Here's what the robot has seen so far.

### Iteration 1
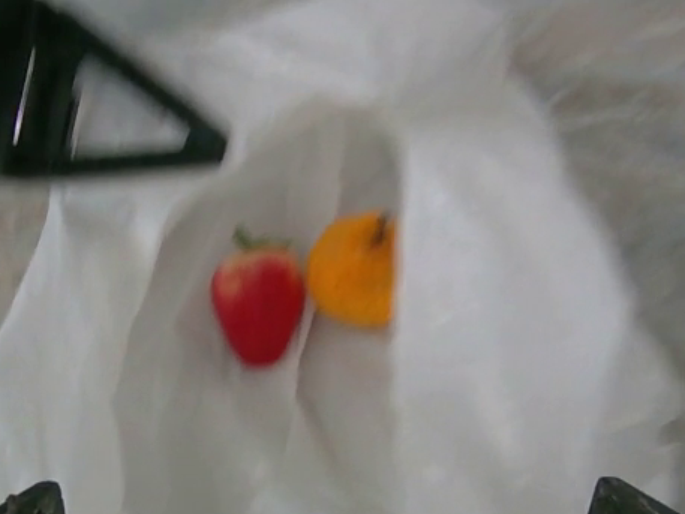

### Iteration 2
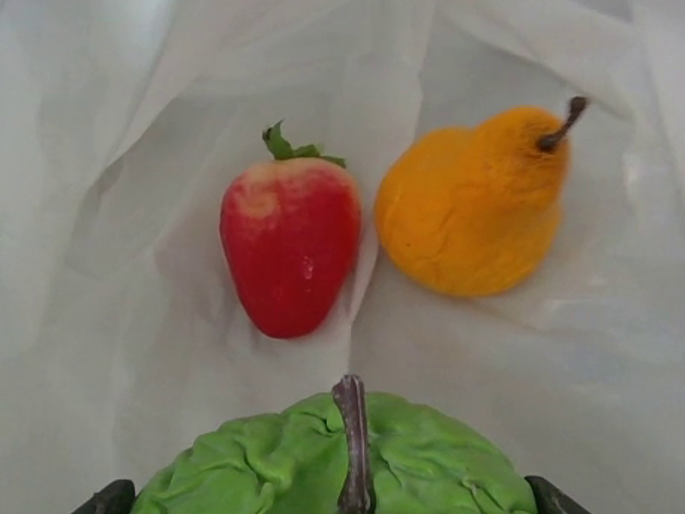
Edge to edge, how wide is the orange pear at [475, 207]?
69mm

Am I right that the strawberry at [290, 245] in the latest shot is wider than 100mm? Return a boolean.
false

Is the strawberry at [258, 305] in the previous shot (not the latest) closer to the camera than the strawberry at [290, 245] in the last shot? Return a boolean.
false

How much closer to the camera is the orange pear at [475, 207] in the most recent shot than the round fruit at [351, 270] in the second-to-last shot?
116mm

